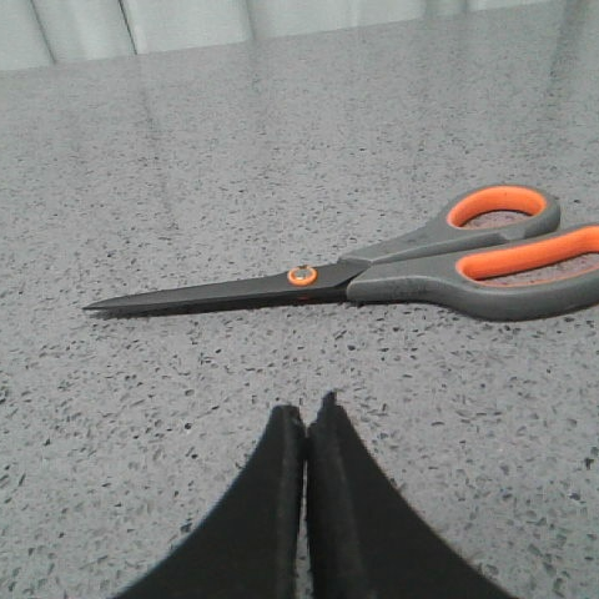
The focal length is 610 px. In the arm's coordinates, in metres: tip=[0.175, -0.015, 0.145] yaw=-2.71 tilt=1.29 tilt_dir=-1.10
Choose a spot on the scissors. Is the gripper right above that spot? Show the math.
Scissors: pixel (407, 268)
Going straight down, the gripper lands at: (323, 567)
Gap right in the picture ≈ 0.033 m
Gap up in the picture ≈ 0.104 m
Picture right, in the arm's axes = (cos(yaw), sin(yaw)) = (cos(-2.71), sin(-2.71)) = (-0.908, -0.418)
Picture up, in the arm's axes = (-sin(yaw), cos(yaw)) = (0.418, -0.908)
Move = gap right × picture right + gap up × picture up = 0.033 × (-0.908, -0.418) + 0.104 × (0.418, -0.908) = (0.014, -0.108) m
Goal = tip + move = (0.175, -0.015) + (0.014, -0.108) = (0.189, -0.123) m
Length of the move = √(0.014² + (-0.108)²) = 0.109 m
Lined up (within 0.02 m)? 0.109 ≥ 0.02, so no
